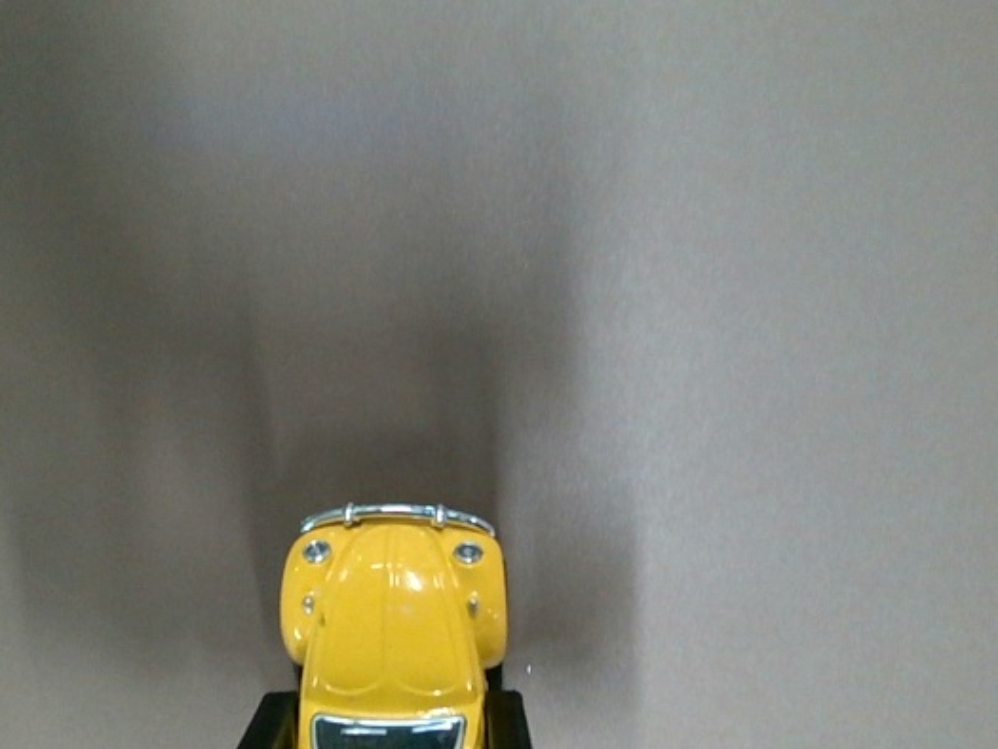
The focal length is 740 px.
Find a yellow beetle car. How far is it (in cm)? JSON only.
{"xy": [392, 588], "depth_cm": 13.4}
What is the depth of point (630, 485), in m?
0.160
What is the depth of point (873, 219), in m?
0.151
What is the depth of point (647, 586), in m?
0.164
